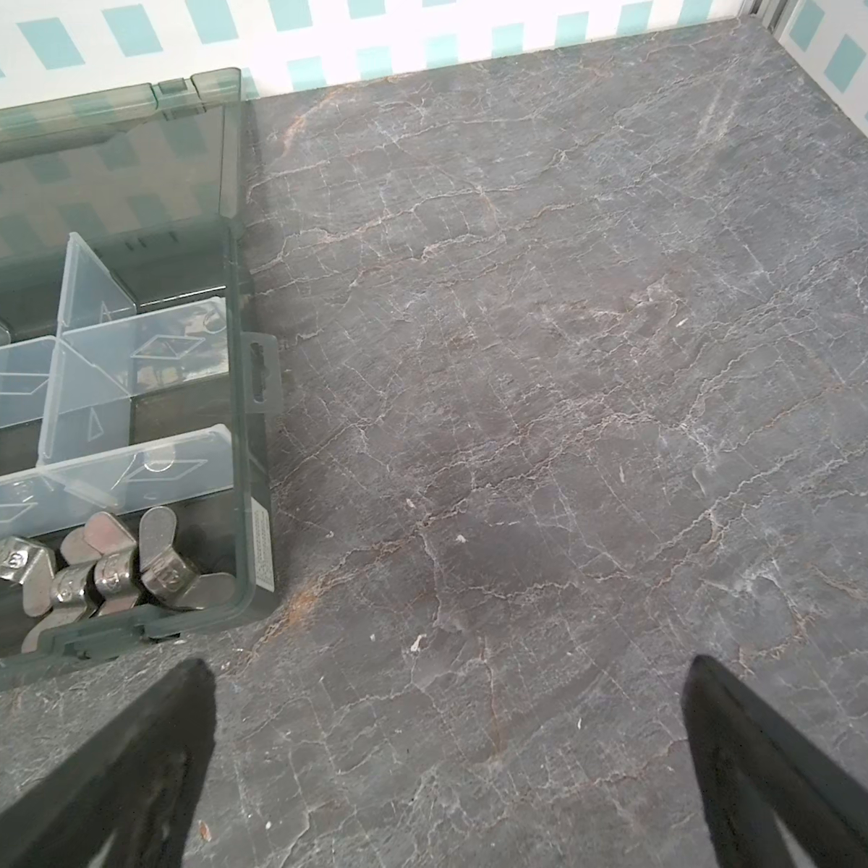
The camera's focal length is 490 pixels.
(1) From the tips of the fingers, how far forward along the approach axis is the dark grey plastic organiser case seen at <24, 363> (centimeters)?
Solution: 15.3
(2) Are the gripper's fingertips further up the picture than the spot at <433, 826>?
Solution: yes
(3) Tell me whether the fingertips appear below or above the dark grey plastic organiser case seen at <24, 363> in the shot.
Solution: below
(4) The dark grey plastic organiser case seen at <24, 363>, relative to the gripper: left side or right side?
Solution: left
